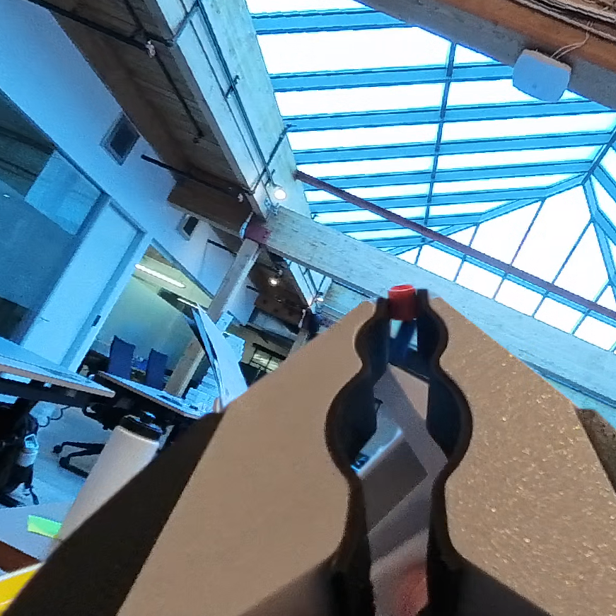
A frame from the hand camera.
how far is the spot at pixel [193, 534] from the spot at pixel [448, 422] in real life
0.05 meters
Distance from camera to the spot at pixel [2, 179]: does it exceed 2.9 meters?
Yes
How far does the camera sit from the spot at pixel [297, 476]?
0.08 meters
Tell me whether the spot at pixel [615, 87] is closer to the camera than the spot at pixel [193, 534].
No
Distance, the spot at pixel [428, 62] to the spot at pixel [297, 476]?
5.45 meters
